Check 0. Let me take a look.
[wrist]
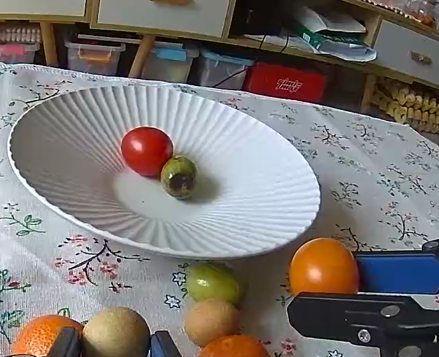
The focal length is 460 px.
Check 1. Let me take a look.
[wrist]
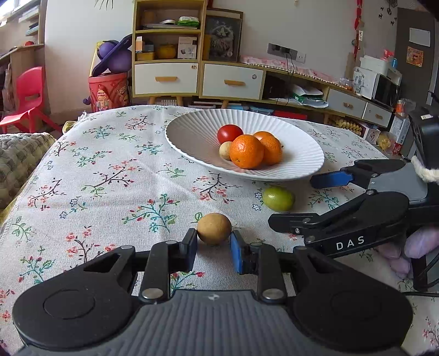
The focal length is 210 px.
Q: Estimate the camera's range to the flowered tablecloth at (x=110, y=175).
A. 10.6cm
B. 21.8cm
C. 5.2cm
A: B. 21.8cm
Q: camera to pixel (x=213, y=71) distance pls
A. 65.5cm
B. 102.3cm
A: B. 102.3cm
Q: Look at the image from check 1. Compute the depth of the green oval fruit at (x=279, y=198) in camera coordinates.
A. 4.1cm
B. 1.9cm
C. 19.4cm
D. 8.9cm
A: C. 19.4cm
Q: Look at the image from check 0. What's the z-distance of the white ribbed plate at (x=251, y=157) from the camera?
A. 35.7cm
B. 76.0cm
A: A. 35.7cm
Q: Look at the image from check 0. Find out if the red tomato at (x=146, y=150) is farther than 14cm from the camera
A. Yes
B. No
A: A. Yes
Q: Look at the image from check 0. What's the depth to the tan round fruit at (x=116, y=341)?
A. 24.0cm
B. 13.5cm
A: B. 13.5cm
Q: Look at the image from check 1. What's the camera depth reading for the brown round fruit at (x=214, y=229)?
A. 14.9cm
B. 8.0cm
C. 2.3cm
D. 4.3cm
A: A. 14.9cm
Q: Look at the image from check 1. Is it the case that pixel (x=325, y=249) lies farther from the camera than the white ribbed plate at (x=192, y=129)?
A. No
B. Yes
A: A. No
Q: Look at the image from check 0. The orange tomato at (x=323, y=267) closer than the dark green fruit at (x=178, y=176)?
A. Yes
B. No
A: A. Yes
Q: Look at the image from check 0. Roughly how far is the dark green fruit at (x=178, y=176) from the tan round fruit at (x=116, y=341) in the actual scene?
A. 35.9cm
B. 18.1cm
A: B. 18.1cm
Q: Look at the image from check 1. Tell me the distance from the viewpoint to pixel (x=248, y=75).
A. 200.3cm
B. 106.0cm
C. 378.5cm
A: B. 106.0cm
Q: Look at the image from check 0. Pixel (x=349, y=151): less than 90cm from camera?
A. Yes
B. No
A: A. Yes
